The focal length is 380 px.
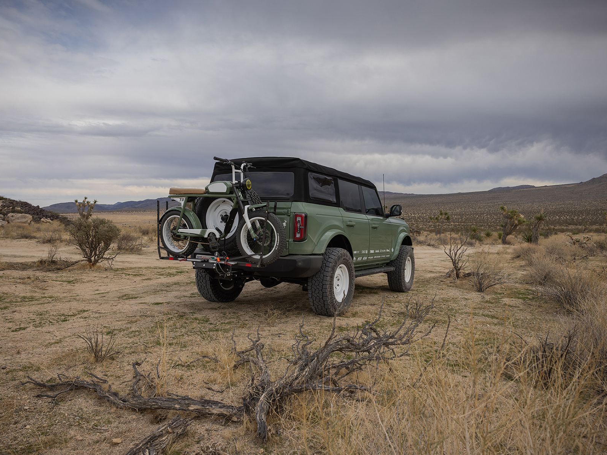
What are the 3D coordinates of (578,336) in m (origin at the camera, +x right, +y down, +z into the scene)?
(2.31, 0.92, 3.12)

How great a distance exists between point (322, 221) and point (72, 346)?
11.2 feet

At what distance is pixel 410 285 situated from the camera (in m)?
8.31

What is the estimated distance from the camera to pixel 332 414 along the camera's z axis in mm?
2265

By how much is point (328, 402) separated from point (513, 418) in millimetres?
1305

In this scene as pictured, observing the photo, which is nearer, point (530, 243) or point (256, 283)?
point (256, 283)

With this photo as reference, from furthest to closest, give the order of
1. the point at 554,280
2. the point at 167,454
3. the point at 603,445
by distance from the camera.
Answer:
the point at 554,280
the point at 167,454
the point at 603,445

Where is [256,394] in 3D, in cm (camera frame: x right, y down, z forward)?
(-35, 125, 283)

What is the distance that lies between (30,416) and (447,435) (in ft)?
9.62

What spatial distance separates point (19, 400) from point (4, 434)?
0.52m

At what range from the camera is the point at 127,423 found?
2.77m

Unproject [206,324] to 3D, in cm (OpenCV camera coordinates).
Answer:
(-135, 137, 528)

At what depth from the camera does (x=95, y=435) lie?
261 cm

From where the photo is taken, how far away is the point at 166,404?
2.79m

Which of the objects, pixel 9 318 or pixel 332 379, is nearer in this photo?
pixel 332 379

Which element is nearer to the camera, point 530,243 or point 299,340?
point 299,340

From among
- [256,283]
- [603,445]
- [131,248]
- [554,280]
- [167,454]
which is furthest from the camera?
[131,248]

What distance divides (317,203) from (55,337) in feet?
12.5

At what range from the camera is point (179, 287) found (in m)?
8.45

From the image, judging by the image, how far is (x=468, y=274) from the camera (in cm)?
925

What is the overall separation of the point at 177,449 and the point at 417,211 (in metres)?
76.4

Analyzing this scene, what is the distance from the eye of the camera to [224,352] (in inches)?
145

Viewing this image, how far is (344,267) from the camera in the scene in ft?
19.5
